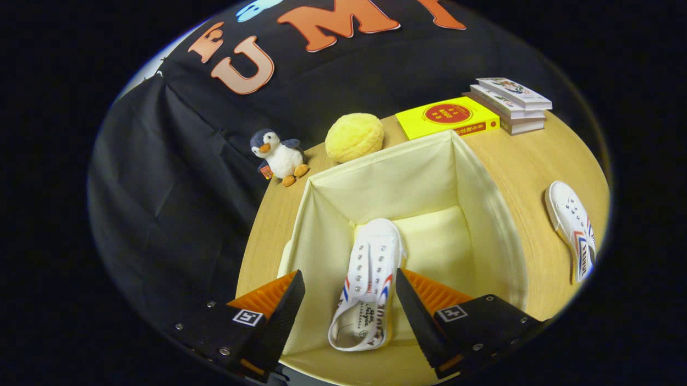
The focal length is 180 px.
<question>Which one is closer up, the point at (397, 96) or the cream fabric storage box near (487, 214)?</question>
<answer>cream fabric storage box near (487, 214)</answer>
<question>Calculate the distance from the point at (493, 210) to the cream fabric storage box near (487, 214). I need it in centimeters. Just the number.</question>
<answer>1.8</answer>
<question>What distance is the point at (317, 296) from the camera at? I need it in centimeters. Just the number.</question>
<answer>18.2</answer>
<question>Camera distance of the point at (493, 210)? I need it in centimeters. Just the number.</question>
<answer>10.9</answer>
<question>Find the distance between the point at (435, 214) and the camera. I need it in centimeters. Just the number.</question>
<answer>27.2</answer>
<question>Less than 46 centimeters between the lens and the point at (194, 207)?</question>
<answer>no</answer>
